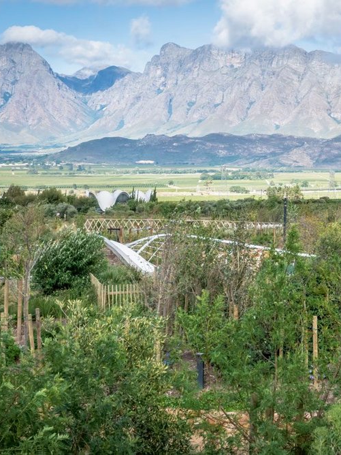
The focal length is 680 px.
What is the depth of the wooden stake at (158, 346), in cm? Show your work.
Edges: (158, 330), (158, 362)
Physical span ≈ 31.2 cm
Span in pixels = 362 - 330 = 32 px
Depth = focal length · physical span / span in pixels = 680 · 31.2 / 32 = 663.0 cm
